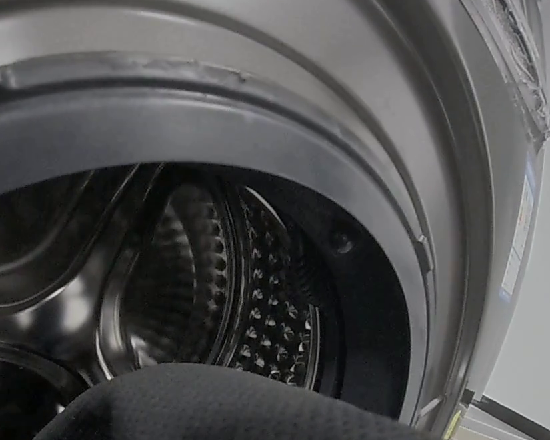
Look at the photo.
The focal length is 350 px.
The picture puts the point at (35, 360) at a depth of 28cm.
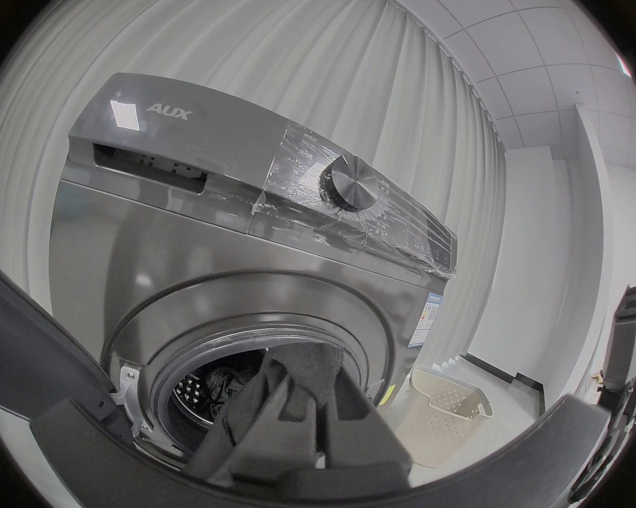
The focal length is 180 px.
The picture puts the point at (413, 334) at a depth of 29cm.
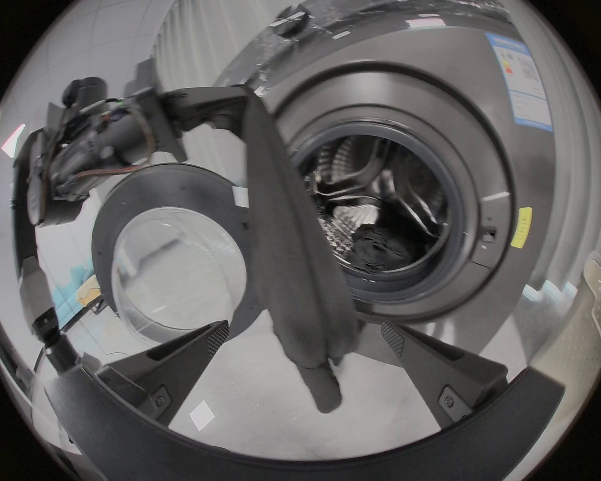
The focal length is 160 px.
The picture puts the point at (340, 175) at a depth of 53cm.
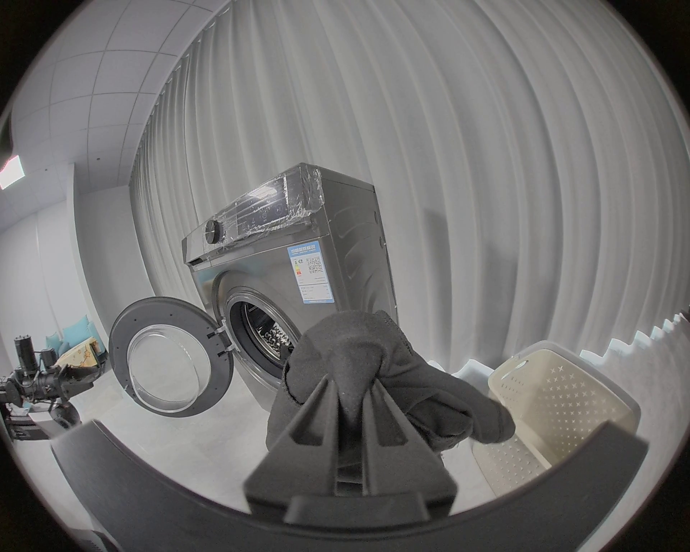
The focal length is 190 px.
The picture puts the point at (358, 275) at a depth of 40cm.
